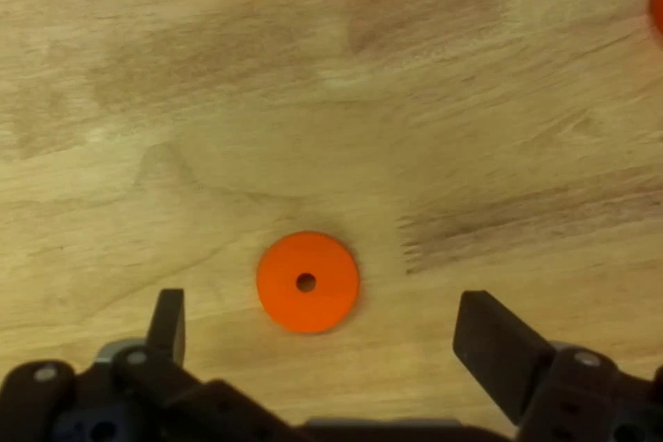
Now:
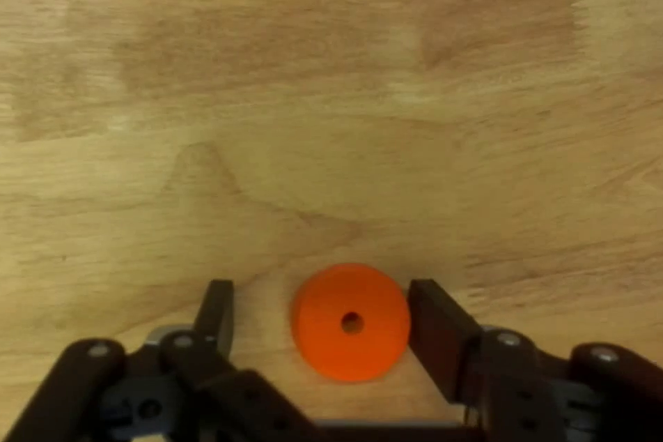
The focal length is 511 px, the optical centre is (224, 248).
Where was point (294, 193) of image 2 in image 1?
[242, 177]
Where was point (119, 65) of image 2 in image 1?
[92, 88]
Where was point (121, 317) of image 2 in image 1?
[109, 292]
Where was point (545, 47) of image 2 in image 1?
[466, 17]
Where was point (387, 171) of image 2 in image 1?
[323, 149]
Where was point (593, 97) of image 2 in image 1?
[517, 57]
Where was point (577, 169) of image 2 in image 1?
[505, 127]
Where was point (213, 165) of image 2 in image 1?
[173, 161]
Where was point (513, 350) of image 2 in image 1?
on the gripper
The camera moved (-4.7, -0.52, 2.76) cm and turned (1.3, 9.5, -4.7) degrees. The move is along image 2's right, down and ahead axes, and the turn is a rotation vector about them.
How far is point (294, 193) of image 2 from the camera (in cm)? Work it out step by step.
Same point in image 1: (242, 177)
Lens distortion: small
Corrected for the turn = (242, 177) rotated by (-1.3, -9.5, 4.7) degrees = (162, 187)
Parallax in x = 162 - 294 = -132 px
Pixels from centre = 162 - 224 = -62 px
Depth = (focal length · move right - pixels from centre · move ahead) / parallax = (511 · (-4.7) - (-62) · 2.76) / (-132) = (-2401.7 - (-171.12)) / (-132) = -2230.58 / (-132) = 16.9 cm
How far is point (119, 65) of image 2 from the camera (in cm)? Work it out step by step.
Same point in image 1: (92, 88)
Lens distortion: small
Corrected for the turn = (92, 88) rotated by (-1.3, -9.5, 4.7) degrees = (12, 78)
Parallax in x = 12 - 119 = -107 px
Pixels from centre = 12 - 224 = -212 px
Depth = (focal length · move right - pixels from centre · move ahead) / parallax = (511 · (-4.7) - (-212) · 2.76) / (-107) = (-2401.7 - (-585.12)) / (-107) = -1816.58 / (-107) = 17.0 cm
